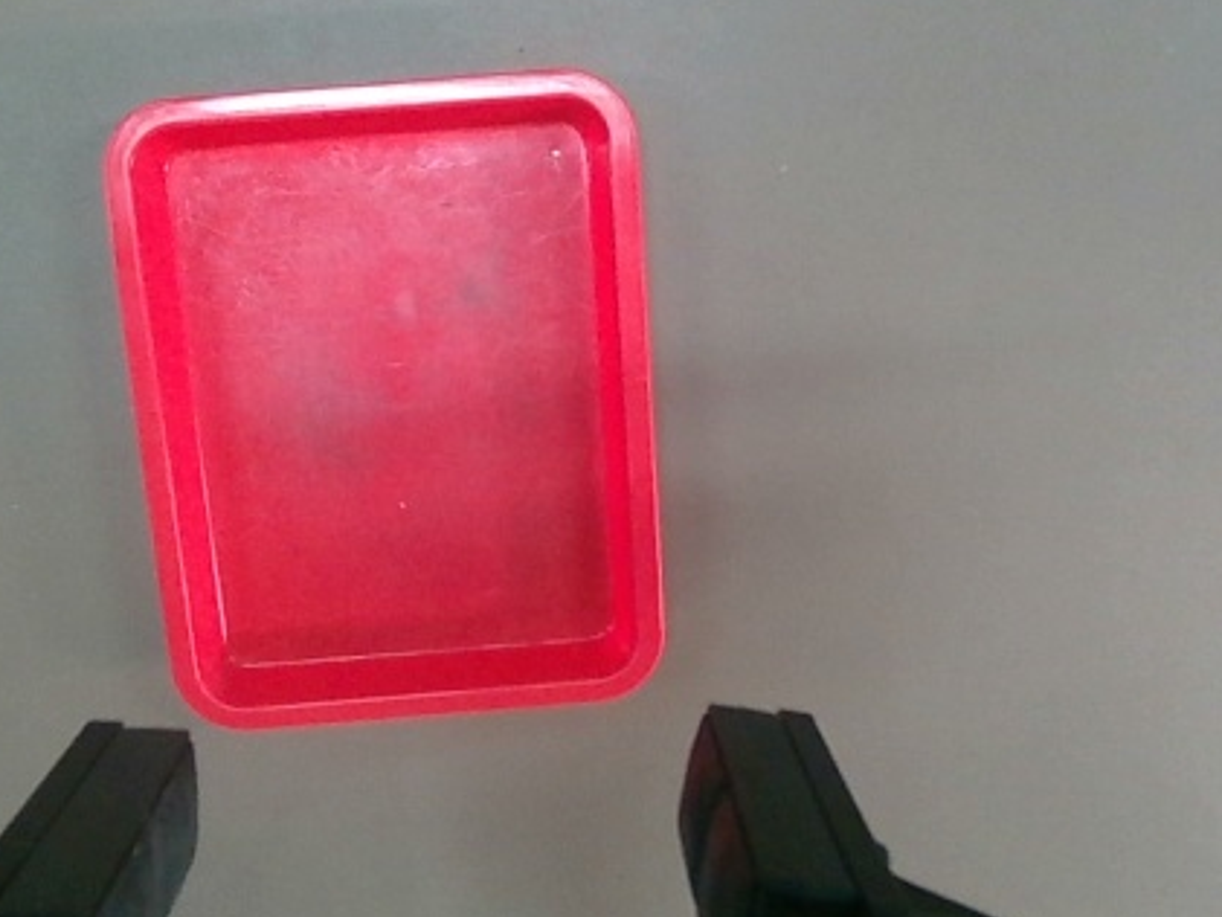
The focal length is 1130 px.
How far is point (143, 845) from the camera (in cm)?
18.3
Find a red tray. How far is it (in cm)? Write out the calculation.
Location: (381, 282)
Edges: (365, 88), (417, 713)
Size in the image = sqrt((417 - 365)**2 + (713 - 88)**2) = 627 px
Physical size ~ 32.7 cm
Distance = focal length * physical size / size in the image = 1130 * 32.7 / 627 = 58.9 cm
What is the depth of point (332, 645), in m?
0.63
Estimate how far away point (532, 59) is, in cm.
57.4
